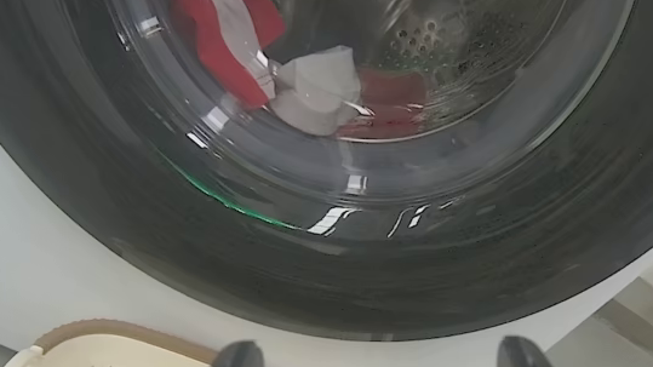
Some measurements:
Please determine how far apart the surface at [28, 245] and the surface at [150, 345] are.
4.6 inches
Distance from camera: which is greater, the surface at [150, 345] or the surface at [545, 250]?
The surface at [150, 345]
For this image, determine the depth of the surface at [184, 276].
15.9 inches
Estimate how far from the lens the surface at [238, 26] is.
17.9 inches
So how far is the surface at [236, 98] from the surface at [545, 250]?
9.6 inches
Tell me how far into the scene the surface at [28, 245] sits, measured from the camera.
18.0 inches
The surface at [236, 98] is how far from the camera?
17.7 inches
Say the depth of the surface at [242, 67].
17.8 inches
